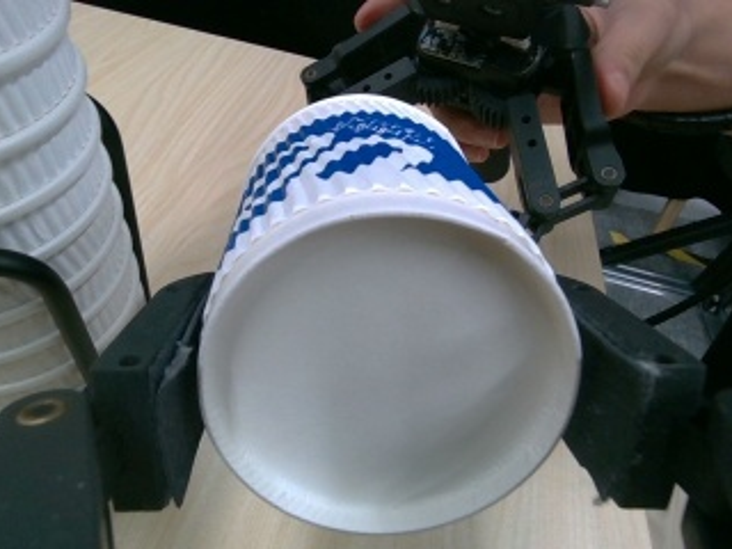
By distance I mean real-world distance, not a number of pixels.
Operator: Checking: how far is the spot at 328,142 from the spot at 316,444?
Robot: 0.052 m
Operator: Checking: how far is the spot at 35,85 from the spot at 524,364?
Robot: 0.109 m
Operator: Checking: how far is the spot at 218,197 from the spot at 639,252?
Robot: 1.253 m
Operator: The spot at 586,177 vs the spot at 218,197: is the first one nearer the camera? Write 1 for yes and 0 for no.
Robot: 1
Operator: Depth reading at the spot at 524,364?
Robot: 0.081 m
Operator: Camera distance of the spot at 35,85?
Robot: 0.096 m
